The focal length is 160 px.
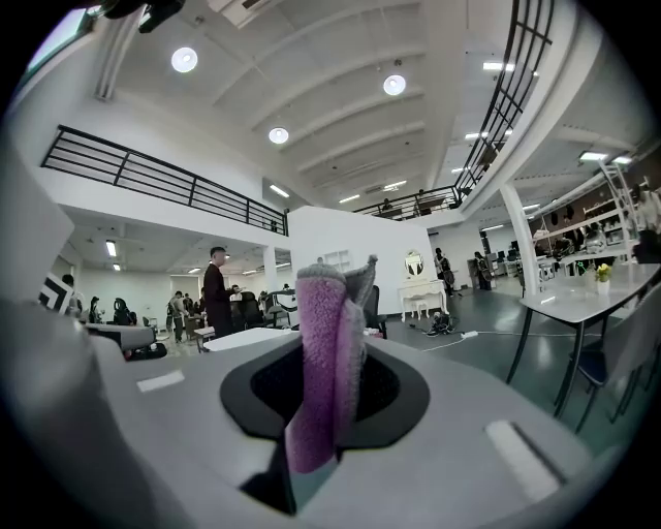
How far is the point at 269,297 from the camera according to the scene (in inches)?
137.82

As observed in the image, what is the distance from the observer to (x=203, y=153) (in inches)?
115.43

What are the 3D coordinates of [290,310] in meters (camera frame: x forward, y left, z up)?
(3.415, 0.851, -1.204)

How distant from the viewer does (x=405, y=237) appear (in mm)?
3635

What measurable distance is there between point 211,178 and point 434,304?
20.212 ft

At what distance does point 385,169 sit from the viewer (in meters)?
6.476

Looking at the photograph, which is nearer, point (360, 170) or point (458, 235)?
point (458, 235)

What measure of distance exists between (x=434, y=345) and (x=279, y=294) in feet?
10.293

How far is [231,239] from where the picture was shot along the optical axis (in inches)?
133.65

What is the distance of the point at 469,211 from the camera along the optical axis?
3.857m

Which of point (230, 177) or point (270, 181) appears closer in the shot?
point (230, 177)

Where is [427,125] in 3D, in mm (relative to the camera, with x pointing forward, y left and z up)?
(4150, -3664, 4897)

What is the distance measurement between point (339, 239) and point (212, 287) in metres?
3.271

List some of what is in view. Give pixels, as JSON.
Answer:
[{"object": "purple fleecy cloth", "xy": [324, 362]}]

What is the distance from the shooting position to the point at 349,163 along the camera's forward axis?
619.7cm

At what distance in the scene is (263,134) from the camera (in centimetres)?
442.3

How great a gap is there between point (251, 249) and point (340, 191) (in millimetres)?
5314

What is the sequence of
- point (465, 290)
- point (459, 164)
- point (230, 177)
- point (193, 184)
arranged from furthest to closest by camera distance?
1. point (459, 164)
2. point (465, 290)
3. point (230, 177)
4. point (193, 184)
